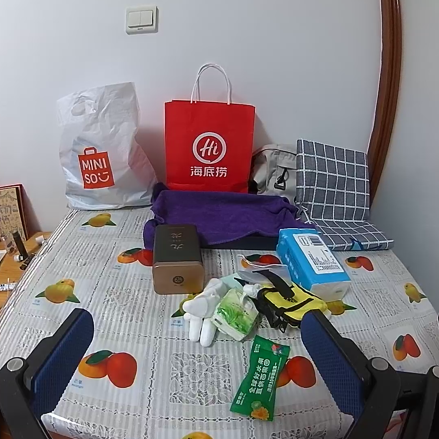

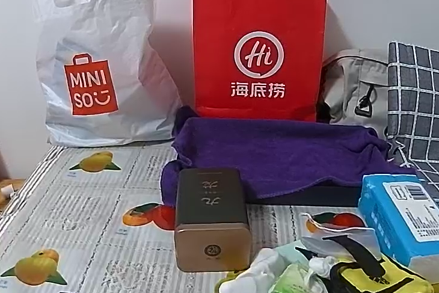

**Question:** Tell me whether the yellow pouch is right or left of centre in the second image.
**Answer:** right

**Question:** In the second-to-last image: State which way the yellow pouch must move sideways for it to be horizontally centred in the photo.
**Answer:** left

